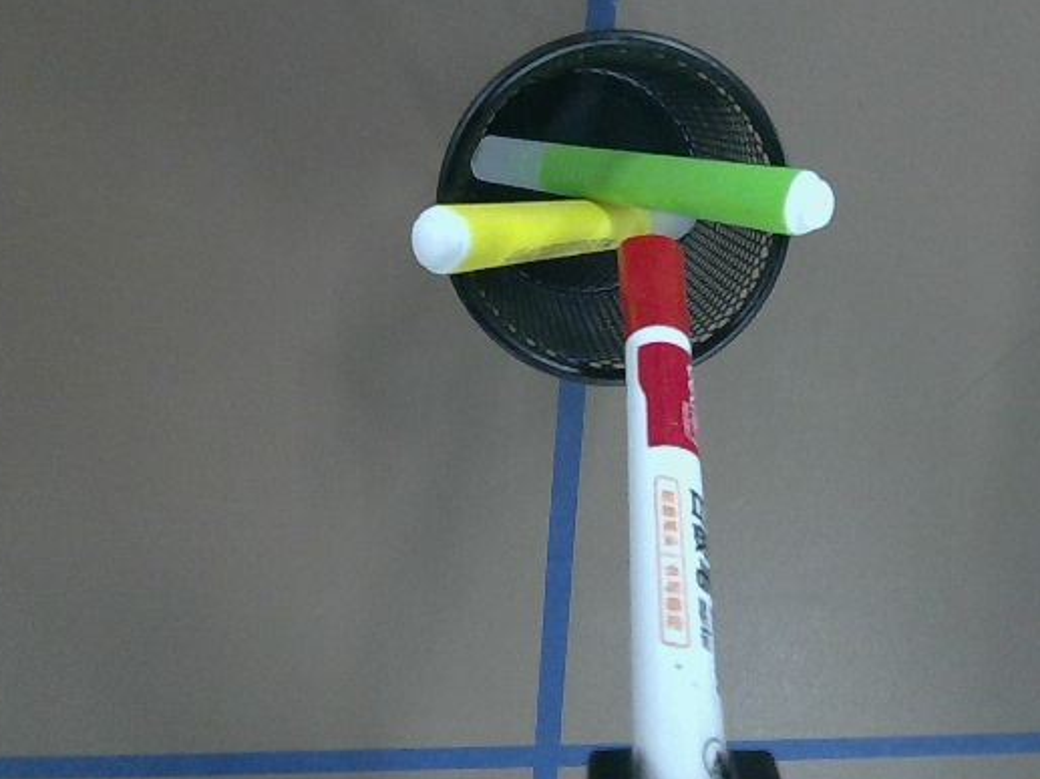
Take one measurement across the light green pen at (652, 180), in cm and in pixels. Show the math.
True span ~ 1.3 cm
Endpoints: (649, 208), (656, 156)
Span in pixels = sqrt((656 - 649)**2 + (208 - 156)**2) = 52 px
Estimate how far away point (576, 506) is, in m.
0.352
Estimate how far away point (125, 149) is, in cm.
30.6
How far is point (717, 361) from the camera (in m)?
0.346
